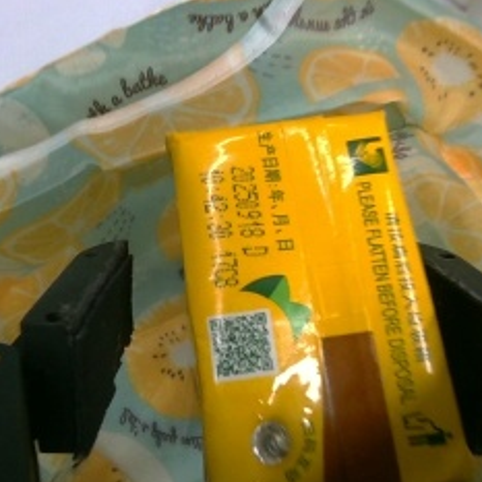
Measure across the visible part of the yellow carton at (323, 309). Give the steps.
Real size: about 3.9 cm
Opposite edges: (194, 324), (428, 297)
Size in the image = sqrt((428 - 194)^2 + (324 - 297)^2) = 236 px
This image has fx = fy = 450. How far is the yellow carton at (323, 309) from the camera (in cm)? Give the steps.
Depth = focal length * real size / size in the image = 450 * 3.9 / 236 = 7.4 cm
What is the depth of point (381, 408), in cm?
7.0
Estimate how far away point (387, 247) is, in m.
0.075
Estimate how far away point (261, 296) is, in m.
0.072
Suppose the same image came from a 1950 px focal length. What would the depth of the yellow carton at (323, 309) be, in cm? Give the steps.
Depth = focal length * real size / size in the image = 1950 * 3.9 / 236 = 32.2 cm
